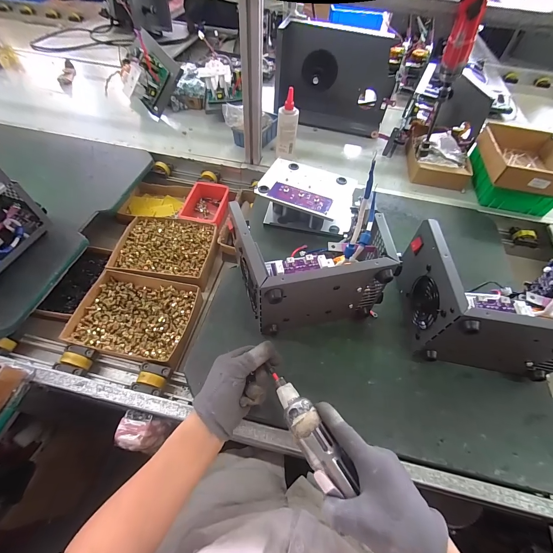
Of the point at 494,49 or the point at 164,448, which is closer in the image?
the point at 164,448

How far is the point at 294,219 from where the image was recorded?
0.638 metres

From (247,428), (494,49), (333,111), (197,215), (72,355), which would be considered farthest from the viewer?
(494,49)

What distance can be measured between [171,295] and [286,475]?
1.311 ft

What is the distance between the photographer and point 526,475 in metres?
0.387

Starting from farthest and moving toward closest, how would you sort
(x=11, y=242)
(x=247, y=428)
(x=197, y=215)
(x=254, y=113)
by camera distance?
(x=197, y=215)
(x=254, y=113)
(x=11, y=242)
(x=247, y=428)

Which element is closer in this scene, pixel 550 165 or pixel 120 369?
pixel 120 369

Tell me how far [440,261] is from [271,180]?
15.16 inches

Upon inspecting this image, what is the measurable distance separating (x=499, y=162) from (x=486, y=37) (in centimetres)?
118.0

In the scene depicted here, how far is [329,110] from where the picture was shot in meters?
0.881

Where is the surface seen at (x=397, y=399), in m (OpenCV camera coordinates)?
(0.192, 0.194, 0.442)

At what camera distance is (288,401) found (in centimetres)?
34.0

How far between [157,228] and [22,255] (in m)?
0.258

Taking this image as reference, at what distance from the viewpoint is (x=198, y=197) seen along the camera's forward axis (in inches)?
31.18

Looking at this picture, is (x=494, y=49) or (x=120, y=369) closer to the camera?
(x=120, y=369)

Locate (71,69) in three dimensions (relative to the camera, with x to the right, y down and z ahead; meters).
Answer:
(-0.784, -0.791, 1.065)

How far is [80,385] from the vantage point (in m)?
0.435

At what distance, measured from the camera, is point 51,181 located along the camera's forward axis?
75.3cm

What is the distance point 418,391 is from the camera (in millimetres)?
450

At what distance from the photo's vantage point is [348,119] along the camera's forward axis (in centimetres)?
90.7

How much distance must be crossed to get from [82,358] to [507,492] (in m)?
0.677

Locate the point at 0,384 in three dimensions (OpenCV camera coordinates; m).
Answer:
(-0.397, 0.156, 0.402)

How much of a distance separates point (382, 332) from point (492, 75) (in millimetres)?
1404
